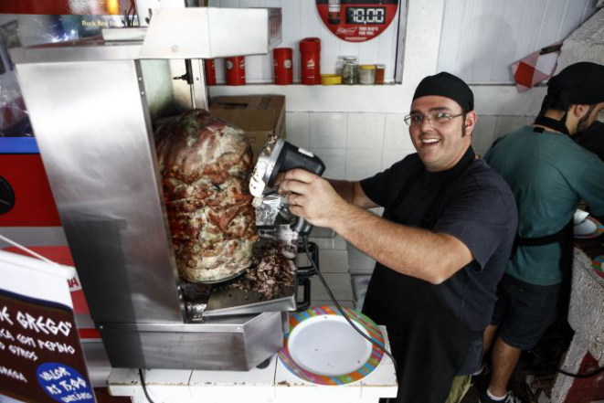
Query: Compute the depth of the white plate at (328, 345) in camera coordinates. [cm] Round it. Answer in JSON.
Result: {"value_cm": 137}
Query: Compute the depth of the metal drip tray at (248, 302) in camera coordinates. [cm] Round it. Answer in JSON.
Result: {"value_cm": 126}
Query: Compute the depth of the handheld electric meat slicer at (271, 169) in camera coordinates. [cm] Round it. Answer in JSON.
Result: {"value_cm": 127}
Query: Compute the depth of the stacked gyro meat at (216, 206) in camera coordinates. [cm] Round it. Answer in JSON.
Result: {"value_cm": 127}
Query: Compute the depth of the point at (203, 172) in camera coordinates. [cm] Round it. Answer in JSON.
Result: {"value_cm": 123}
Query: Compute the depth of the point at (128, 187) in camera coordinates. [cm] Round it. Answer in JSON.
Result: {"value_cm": 107}
